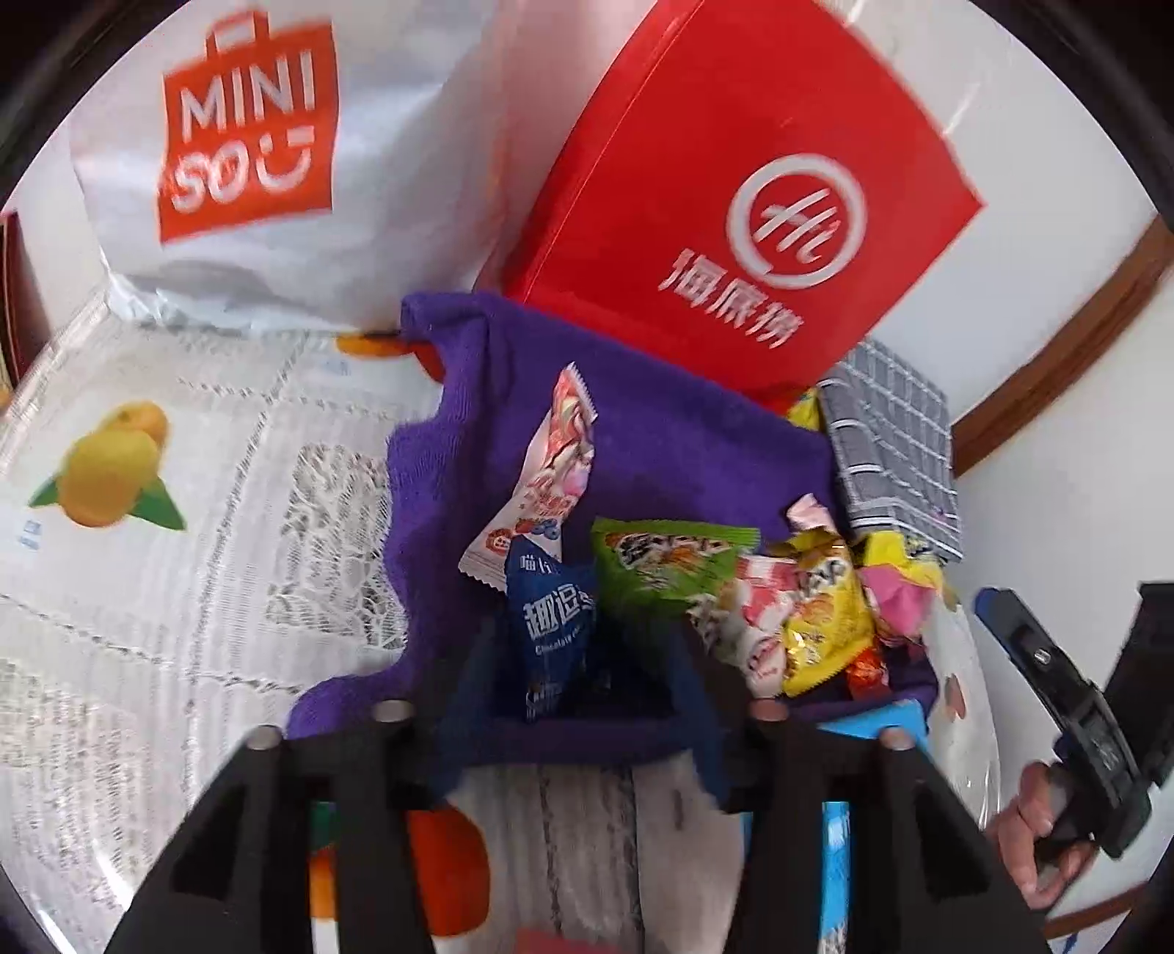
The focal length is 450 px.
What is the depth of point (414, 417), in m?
0.195
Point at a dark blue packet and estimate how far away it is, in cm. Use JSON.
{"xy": [552, 597], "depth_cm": 12.6}
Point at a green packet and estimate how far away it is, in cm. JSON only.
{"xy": [674, 564], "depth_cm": 15.9}
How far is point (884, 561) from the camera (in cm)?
22.4
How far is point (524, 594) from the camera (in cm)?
12.2
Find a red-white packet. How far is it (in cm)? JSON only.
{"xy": [556, 468], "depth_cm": 19.0}
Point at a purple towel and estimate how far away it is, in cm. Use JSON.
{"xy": [682, 448], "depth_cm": 27.1}
